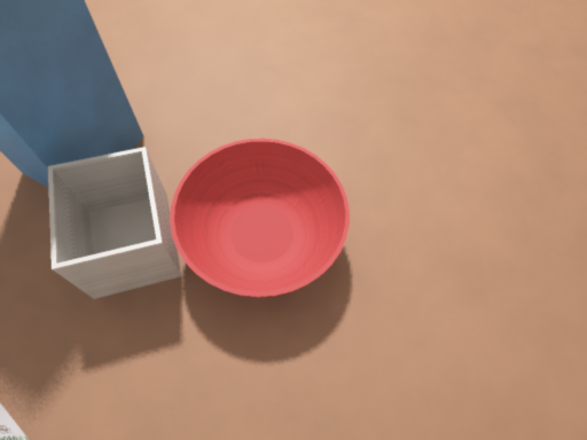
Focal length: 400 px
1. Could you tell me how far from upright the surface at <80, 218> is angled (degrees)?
0
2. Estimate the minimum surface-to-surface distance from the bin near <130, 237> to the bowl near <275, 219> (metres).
0.004
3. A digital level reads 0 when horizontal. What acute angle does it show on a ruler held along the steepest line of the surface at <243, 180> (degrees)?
47
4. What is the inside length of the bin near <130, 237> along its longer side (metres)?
0.071
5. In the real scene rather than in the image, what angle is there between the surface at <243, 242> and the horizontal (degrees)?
0
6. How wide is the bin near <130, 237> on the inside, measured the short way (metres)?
0.059
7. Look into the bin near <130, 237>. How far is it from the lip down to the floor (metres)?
0.062
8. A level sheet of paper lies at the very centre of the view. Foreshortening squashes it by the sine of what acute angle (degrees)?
63
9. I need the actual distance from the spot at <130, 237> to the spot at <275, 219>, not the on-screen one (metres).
0.117
